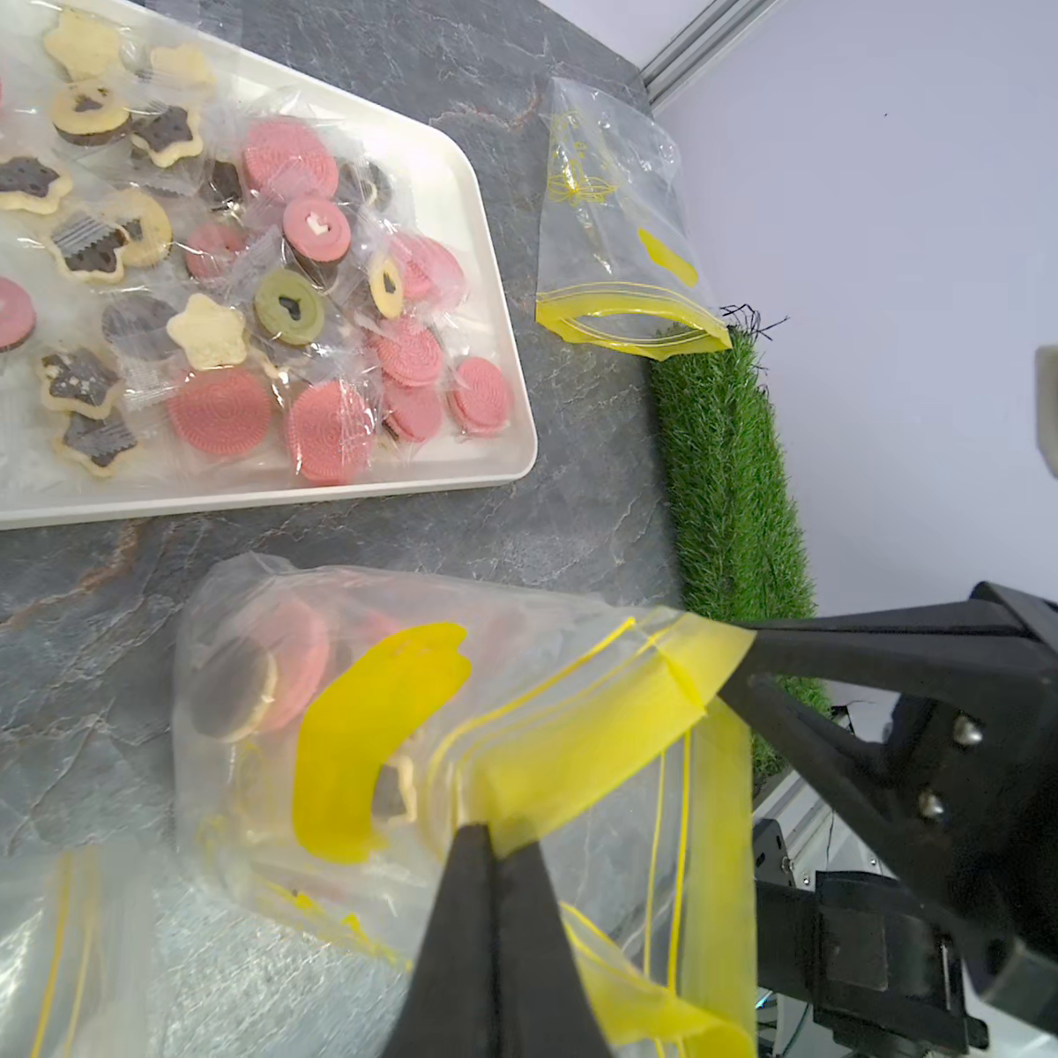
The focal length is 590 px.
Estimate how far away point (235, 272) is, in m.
0.254
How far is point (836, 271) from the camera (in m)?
0.618
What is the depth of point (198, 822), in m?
0.227
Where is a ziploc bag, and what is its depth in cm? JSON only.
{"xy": [622, 292], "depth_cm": 44.0}
